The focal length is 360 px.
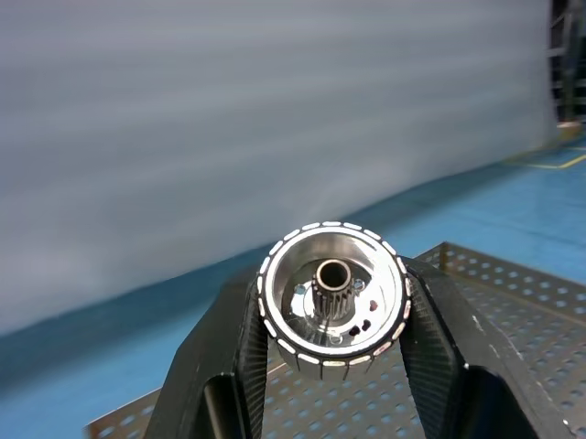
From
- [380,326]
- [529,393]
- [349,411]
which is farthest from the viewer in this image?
[349,411]

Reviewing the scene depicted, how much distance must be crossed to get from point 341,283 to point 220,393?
3.5 centimetres

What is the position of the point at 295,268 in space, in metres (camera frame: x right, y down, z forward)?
(0.000, 0.012, 0.089)

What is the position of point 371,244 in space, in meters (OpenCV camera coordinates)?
(0.018, 0.006, 0.086)

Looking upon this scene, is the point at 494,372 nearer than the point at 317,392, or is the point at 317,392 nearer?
the point at 494,372

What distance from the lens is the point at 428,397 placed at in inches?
2.74

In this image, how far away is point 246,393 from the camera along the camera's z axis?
0.215 feet

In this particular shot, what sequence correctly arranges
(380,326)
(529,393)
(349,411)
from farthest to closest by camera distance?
1. (349,411)
2. (380,326)
3. (529,393)

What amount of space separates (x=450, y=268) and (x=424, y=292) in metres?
0.43

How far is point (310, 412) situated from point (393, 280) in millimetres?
287

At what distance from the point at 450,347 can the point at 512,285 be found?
410 millimetres

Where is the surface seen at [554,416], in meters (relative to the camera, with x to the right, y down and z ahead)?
(0.038, 0.029, 0.053)

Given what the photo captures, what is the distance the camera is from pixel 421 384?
73mm

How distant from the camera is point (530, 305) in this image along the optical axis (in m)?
0.39

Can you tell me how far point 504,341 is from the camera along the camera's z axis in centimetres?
6.2

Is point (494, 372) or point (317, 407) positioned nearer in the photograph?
point (494, 372)

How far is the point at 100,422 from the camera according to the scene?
30.6 centimetres

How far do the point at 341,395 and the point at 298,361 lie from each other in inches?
11.48

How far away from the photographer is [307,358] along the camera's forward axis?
7.4cm

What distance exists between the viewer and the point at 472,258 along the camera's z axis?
0.44m

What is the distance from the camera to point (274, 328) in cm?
7.8

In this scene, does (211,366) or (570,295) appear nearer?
(211,366)

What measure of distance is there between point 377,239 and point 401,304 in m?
0.02
